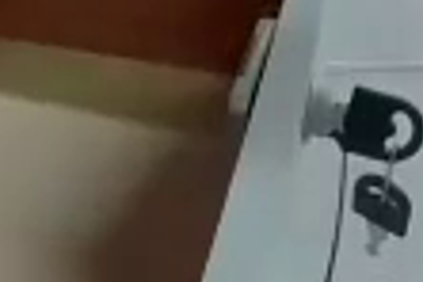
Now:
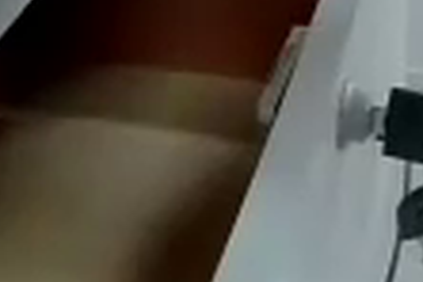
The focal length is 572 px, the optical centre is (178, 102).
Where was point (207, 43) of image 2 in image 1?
[35, 14]
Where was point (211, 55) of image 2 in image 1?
[40, 25]
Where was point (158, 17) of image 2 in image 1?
out of view
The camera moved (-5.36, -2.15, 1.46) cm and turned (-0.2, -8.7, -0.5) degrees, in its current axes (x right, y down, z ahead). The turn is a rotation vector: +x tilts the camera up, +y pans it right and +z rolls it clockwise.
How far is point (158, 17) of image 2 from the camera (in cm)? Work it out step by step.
In image 1: out of view, so can't triangulate
Depth ~ 35.6 cm
